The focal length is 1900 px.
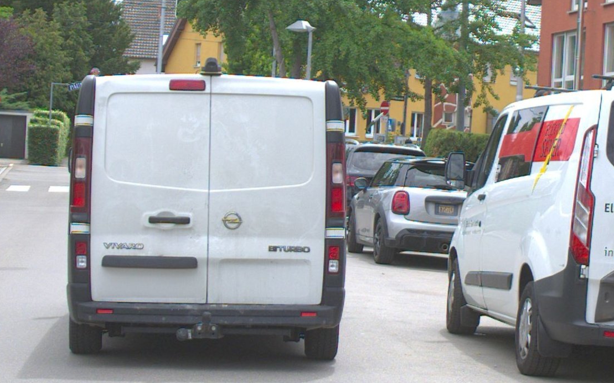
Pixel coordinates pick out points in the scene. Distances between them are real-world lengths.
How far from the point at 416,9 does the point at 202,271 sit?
44423mm

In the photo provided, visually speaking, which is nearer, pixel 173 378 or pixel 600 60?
pixel 173 378

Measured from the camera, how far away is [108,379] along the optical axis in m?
11.7

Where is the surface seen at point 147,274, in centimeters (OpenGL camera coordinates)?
(-100, -52, -1192)

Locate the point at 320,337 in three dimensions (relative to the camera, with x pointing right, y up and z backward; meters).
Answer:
(0.09, -0.95, -12.39)

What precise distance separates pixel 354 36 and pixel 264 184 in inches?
1620

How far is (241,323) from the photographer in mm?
11880

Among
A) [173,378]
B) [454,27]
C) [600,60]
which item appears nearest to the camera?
[173,378]

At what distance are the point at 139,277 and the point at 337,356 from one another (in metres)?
1.57

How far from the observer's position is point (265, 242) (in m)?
12.0

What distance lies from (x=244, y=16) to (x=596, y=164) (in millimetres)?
33639

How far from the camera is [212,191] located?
39.3 ft

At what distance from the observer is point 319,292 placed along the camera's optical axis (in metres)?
12.0

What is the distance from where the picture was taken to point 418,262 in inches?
999

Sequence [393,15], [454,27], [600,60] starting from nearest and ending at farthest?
[600,60]
[393,15]
[454,27]

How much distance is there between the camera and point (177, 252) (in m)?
11.9

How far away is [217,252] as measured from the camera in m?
12.0

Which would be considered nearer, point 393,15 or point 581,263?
point 581,263

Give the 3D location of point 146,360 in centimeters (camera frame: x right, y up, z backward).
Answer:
(-109, -114, -1291)

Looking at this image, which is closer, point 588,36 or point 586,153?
point 586,153

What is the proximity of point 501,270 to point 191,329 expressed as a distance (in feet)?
11.2

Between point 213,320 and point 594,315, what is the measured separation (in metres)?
2.41

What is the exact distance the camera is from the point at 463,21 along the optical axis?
63.1 m
